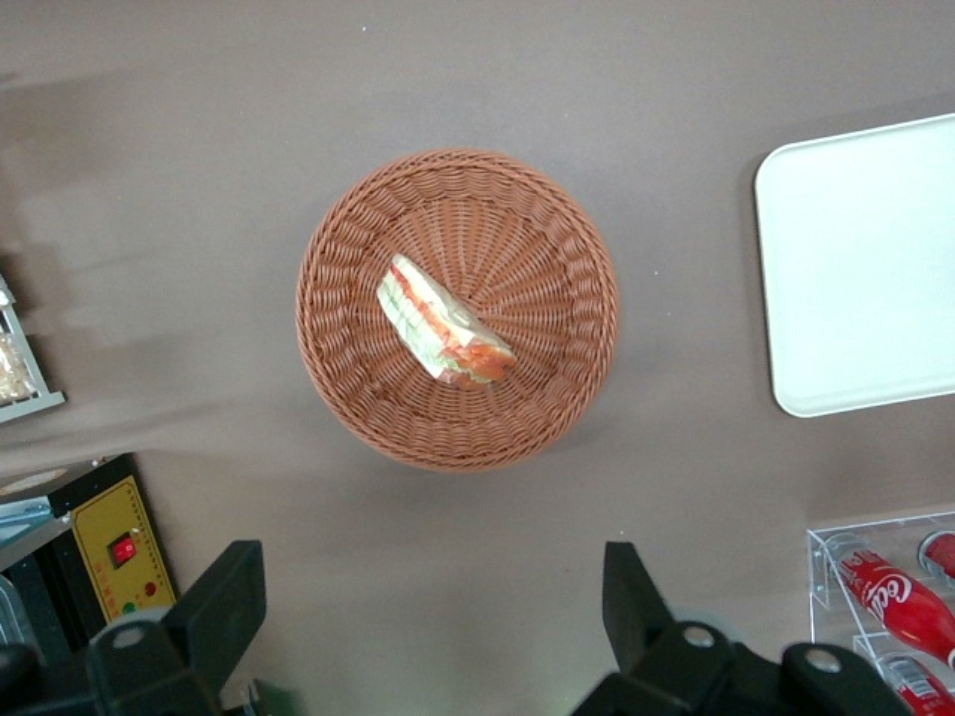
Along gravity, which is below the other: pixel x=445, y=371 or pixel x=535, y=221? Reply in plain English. The one that's lower is pixel x=535, y=221.
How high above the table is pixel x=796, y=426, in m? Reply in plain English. Relative to the table, the height of pixel x=796, y=426 is 0.000 m.
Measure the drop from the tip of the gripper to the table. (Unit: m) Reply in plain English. The tool tip's height over the table is 0.430 m.
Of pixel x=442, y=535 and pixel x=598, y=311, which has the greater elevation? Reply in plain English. Of pixel x=442, y=535 and pixel x=598, y=311, pixel x=598, y=311 is higher.
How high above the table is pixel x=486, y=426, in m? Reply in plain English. Measured up from the table, pixel x=486, y=426 is at 0.025 m.
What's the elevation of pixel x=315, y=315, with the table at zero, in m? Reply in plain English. Measured up from the table, pixel x=315, y=315 is at 0.046 m.
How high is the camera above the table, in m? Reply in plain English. The camera is 0.581 m above the table.
